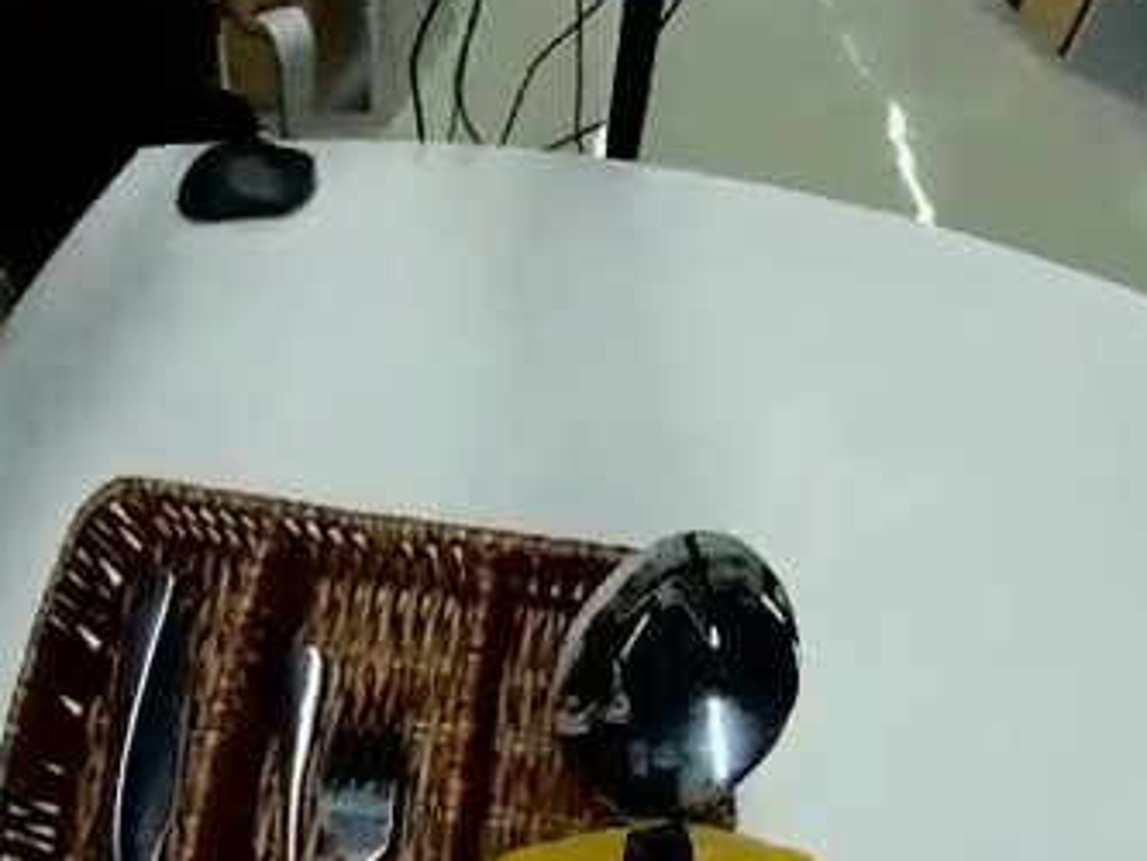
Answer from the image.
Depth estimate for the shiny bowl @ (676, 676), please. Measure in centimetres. 12.5 centimetres
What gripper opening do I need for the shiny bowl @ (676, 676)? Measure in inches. 2.1 inches
